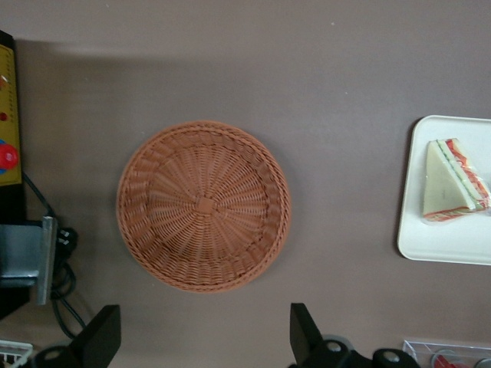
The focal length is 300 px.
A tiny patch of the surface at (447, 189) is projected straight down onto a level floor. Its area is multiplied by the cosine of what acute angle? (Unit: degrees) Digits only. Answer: 87
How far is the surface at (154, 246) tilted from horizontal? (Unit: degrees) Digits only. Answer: 47
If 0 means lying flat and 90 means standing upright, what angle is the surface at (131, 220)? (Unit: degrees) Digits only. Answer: 56
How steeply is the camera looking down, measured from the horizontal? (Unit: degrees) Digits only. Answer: 84
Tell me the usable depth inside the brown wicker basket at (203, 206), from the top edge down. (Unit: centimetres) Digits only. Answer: 4.4
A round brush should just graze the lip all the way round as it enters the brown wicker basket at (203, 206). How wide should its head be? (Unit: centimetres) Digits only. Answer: 27.5
